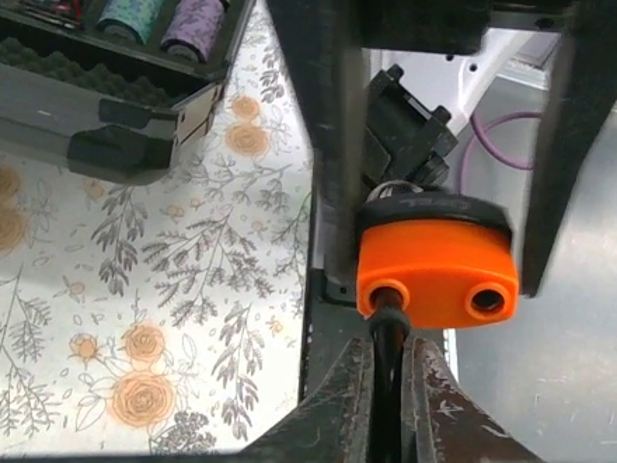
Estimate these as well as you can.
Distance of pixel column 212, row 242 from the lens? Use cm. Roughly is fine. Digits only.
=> 52
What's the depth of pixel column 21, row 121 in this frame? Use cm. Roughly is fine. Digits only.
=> 35
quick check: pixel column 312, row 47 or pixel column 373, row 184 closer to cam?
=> pixel column 312, row 47
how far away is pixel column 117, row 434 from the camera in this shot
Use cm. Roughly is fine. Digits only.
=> 41
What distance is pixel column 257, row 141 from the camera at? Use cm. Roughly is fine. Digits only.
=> 59
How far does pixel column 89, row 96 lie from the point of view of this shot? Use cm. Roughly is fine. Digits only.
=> 34
